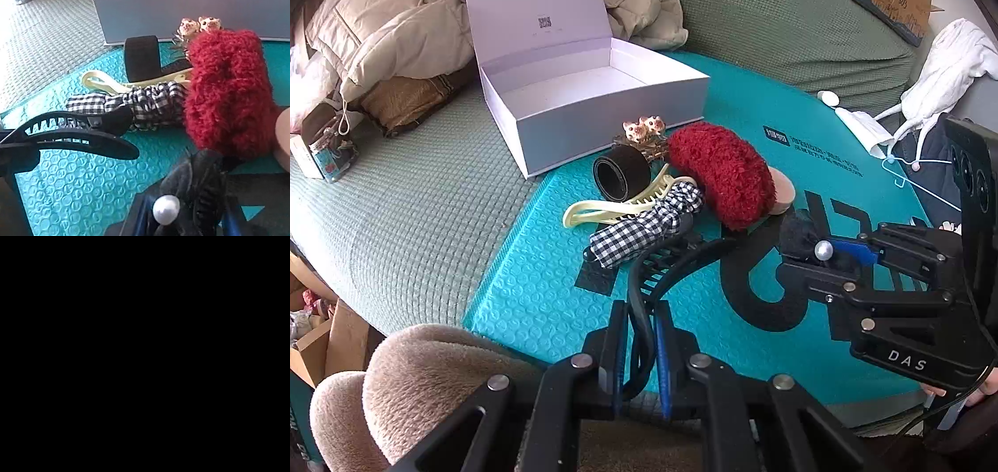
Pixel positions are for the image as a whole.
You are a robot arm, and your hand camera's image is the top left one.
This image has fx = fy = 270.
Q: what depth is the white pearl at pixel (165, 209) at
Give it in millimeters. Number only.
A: 92
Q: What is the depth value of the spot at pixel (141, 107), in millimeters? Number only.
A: 174
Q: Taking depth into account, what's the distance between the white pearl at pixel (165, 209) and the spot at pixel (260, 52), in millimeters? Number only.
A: 118
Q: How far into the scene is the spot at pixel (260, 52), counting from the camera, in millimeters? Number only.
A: 155
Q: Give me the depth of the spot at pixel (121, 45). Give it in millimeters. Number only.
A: 296
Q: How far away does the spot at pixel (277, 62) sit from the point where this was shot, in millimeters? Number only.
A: 226
